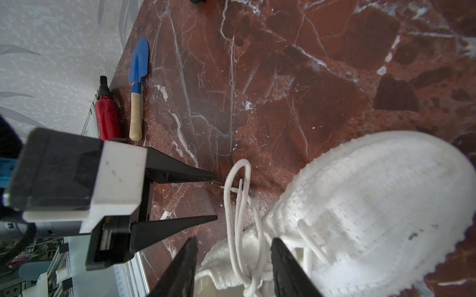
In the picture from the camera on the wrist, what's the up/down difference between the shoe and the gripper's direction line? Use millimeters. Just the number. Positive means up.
1
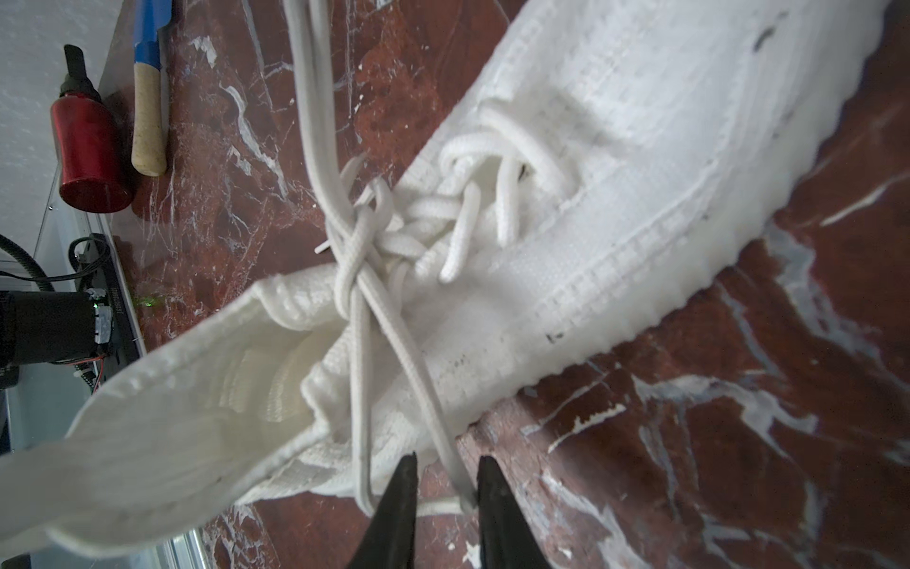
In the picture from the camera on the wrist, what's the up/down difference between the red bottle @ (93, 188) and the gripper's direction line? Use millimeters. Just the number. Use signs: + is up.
29
